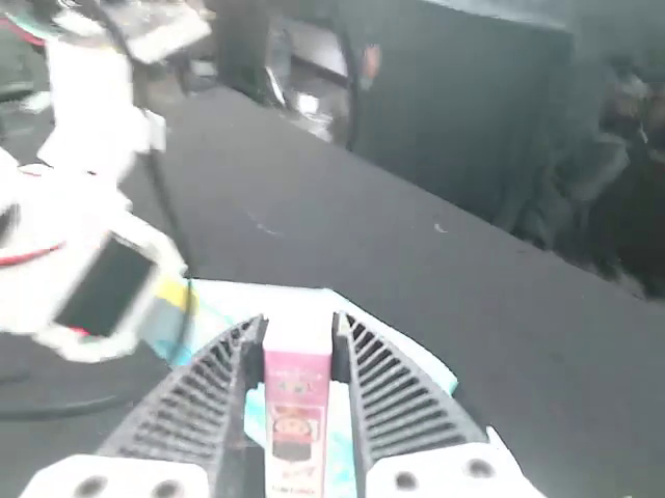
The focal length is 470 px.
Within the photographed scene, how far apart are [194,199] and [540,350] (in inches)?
13.93

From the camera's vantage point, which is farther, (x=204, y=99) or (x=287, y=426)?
(x=204, y=99)

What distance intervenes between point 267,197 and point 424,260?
0.18m

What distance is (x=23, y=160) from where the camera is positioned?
530 mm

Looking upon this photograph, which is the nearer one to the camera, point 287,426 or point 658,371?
point 287,426

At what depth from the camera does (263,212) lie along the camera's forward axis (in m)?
0.48

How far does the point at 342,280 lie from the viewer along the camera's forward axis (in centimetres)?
41.6

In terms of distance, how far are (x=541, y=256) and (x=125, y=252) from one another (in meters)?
0.41

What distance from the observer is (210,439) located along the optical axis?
0.278ft

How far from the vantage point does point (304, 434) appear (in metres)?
0.13

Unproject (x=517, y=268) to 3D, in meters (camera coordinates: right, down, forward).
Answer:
(0.180, 0.022, 0.445)

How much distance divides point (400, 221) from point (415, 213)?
24 mm

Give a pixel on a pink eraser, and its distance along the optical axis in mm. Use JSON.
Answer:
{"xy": [295, 399], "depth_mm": 124}

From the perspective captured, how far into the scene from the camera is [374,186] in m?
0.53

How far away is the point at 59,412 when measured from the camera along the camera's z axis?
12.24 inches

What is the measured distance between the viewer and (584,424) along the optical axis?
328 mm

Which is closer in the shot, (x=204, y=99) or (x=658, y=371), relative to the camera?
(x=658, y=371)

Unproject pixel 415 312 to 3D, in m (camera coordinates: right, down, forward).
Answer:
(0.074, 0.057, 0.395)
